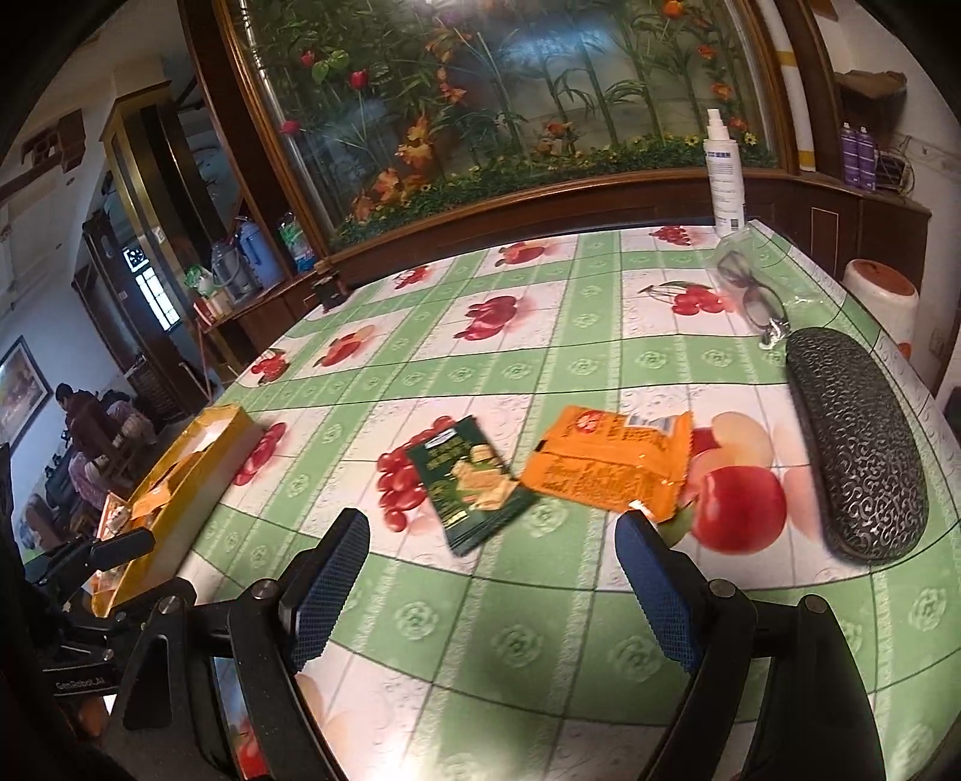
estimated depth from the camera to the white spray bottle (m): 0.31
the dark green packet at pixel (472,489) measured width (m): 0.05
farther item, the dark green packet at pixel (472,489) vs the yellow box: yellow box
